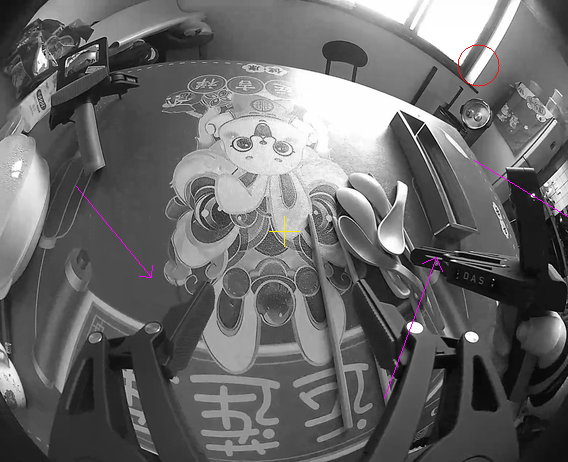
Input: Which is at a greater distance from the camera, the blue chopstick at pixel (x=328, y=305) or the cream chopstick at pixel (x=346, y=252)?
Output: The cream chopstick
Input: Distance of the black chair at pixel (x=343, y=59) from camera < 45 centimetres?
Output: No
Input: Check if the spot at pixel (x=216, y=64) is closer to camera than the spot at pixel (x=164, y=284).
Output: No
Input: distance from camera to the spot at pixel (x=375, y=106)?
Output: 42.3 centimetres
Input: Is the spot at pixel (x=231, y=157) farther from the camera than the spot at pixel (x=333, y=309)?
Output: Yes
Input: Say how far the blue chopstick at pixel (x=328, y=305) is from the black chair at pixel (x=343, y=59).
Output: 102.6 centimetres
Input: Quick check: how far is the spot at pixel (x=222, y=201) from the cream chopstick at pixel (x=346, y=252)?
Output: 14.0 centimetres
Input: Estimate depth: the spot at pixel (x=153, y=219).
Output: 19.3 centimetres
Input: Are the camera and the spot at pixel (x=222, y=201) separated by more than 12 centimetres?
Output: Yes
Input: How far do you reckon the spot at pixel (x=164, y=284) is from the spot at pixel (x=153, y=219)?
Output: 6.8 centimetres
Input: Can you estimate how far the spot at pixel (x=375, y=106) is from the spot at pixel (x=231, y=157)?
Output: 38.2 centimetres
